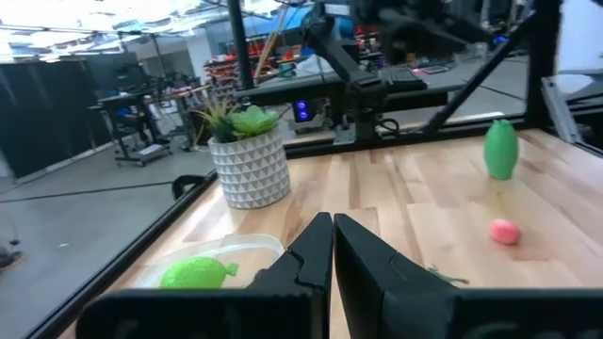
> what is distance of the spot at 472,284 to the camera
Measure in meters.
Around 0.299 m.
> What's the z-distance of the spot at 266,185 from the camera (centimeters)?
The spot at 266,185 sits about 55.0 cm away.
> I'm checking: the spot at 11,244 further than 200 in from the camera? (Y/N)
N
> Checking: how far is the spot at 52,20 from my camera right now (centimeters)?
The camera is 430.7 cm from the spot at 52,20.
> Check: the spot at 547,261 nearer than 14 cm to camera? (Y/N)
N
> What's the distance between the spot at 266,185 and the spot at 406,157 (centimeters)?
They're about 30.2 cm apart.
